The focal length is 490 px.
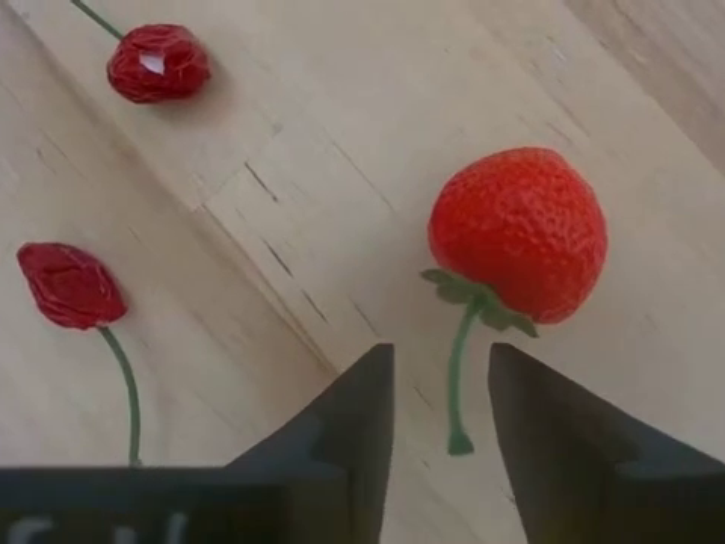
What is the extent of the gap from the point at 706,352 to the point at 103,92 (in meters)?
0.179

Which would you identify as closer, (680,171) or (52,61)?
(680,171)

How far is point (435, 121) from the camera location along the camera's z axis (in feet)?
0.425

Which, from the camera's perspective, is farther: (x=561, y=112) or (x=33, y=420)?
(x=33, y=420)

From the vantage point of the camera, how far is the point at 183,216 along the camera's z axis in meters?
0.142

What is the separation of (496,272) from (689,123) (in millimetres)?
73

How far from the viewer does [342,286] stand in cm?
13.5

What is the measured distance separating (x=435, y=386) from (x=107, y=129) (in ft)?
0.384

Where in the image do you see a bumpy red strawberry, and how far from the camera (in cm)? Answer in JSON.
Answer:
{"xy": [517, 234], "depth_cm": 9.3}

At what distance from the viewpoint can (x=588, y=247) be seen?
95mm

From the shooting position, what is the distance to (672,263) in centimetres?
12.0

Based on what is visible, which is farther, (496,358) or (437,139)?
(437,139)

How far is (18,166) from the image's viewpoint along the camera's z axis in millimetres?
150

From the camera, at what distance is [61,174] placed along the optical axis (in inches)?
5.82

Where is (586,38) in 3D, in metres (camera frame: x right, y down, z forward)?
(0.058, -0.061, 0.123)

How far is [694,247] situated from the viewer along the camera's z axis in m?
0.119

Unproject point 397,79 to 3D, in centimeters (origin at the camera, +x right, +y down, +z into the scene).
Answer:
(1.0, -5.2, 13.1)

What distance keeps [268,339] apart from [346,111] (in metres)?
0.066
